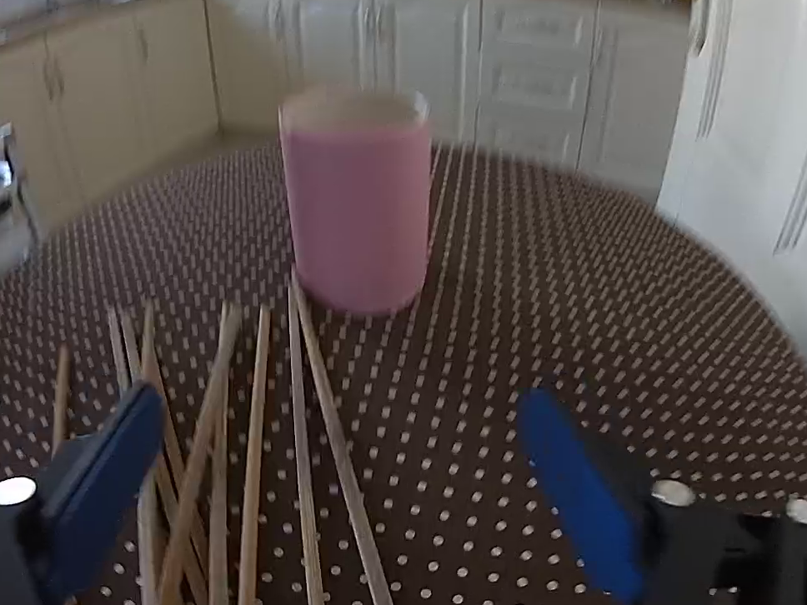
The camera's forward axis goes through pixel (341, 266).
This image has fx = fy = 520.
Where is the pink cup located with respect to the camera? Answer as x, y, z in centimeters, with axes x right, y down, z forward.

(0.7, -4.8, 23.5)

